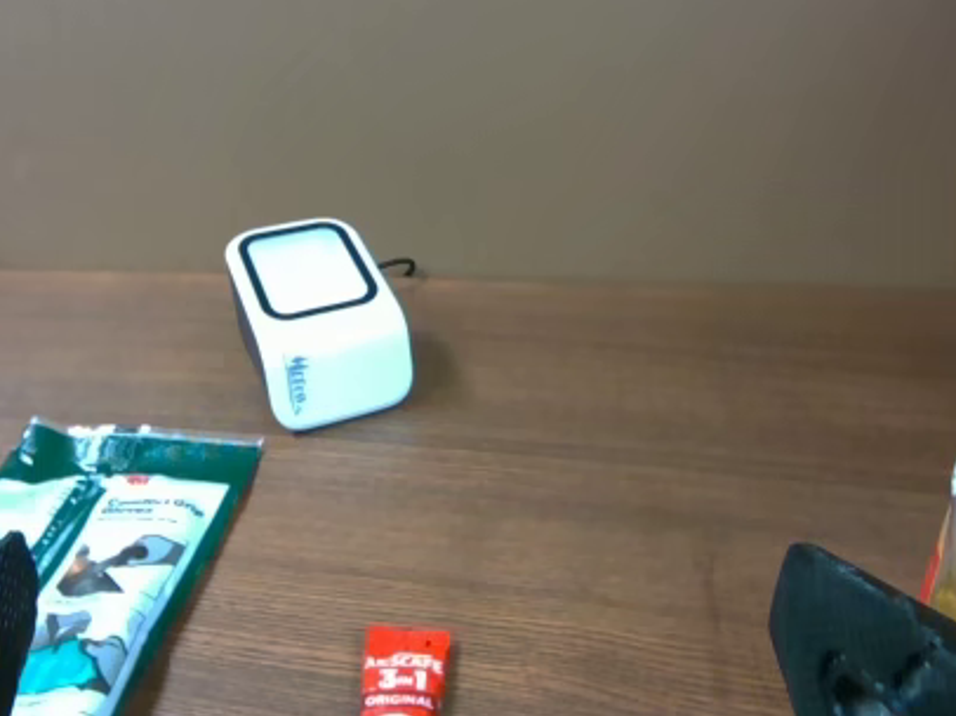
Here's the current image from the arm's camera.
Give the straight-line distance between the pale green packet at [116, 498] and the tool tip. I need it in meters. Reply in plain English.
0.329 metres in a straight line.
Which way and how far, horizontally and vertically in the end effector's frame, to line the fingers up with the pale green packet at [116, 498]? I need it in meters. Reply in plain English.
Shift 0.146 metres to the left and 0.179 metres down.
